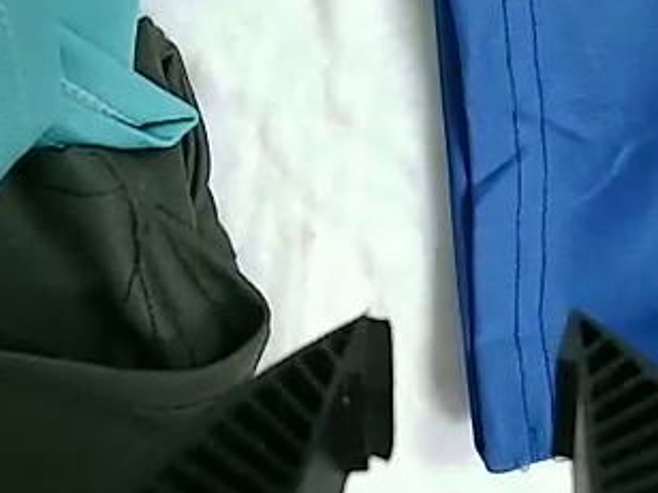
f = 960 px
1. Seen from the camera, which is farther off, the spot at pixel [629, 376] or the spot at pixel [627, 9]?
The spot at pixel [627, 9], it's more distant.
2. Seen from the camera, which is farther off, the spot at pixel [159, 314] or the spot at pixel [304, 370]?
The spot at pixel [159, 314], it's more distant.
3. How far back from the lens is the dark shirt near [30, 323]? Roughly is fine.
Looks like 0.24 m.
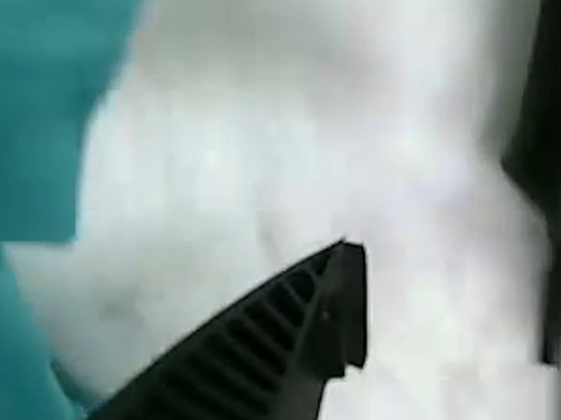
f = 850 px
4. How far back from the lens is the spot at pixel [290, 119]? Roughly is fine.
Looks like 0.16 m.
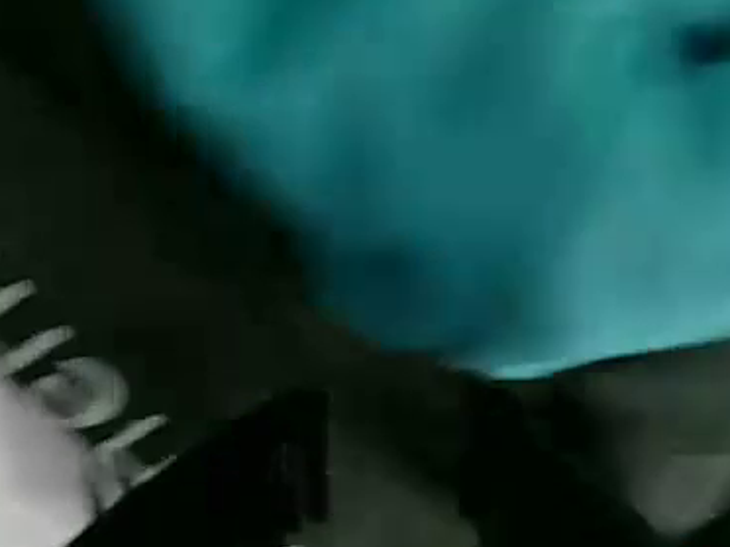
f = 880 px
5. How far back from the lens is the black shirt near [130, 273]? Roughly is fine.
Looks like 0.17 m.
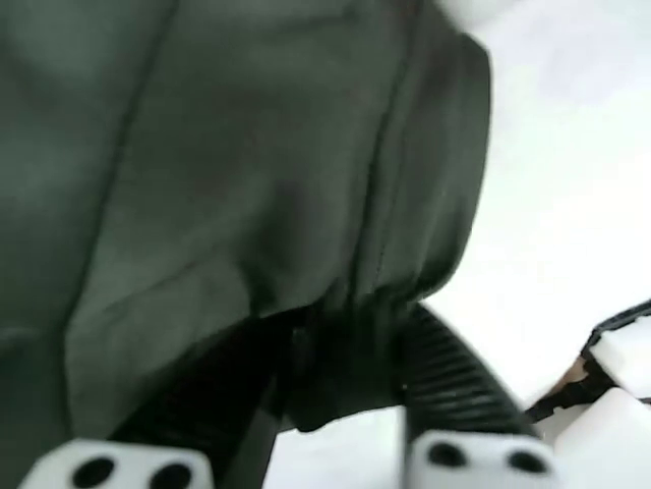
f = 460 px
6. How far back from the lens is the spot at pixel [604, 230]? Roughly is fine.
Looks like 0.13 m.
